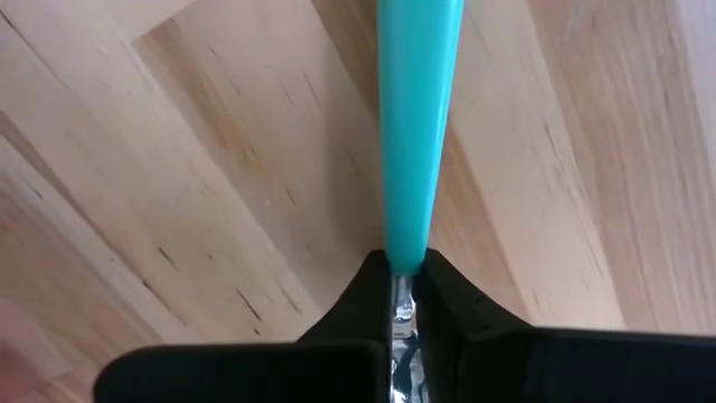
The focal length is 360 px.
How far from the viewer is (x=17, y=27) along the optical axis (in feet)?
0.254

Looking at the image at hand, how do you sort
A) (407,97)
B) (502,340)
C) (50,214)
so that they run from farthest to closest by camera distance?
1. (50,214)
2. (407,97)
3. (502,340)

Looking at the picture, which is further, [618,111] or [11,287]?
[11,287]

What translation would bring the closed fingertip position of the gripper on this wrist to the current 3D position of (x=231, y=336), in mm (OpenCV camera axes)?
(-52, 23, 4)

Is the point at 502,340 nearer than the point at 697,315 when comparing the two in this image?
Yes

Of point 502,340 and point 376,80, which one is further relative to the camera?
point 376,80

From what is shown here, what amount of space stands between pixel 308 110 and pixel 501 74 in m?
0.043

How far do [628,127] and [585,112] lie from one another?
0.035 feet

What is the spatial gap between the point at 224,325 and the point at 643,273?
0.398 ft

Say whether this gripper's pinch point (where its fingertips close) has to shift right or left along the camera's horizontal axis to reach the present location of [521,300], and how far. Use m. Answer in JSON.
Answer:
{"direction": "right", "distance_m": 0.035}

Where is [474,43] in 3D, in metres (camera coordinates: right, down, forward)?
(0.023, -0.033, 0.076)

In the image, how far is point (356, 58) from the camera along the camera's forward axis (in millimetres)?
78

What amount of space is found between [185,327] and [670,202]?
0.139 m

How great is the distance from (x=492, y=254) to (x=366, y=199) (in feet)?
0.122

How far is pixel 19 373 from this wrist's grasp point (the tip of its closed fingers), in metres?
0.135

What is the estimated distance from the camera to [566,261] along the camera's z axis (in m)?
0.098

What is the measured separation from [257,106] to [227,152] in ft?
0.046

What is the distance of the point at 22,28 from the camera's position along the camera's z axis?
77 millimetres

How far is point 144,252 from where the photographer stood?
0.331 ft

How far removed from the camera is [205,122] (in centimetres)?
8.5

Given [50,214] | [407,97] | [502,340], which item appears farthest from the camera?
[50,214]

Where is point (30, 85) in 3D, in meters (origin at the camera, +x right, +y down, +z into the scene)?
(-0.076, -0.027, 0.082)

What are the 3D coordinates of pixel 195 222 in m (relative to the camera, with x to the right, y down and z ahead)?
(-0.045, 0.005, 0.096)

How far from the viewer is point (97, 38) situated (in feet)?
0.255

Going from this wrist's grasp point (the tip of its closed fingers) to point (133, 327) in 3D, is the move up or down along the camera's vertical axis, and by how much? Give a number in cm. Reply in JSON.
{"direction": "down", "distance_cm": 2.0}

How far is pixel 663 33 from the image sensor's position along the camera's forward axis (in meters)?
0.073

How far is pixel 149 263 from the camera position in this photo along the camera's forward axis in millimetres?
102
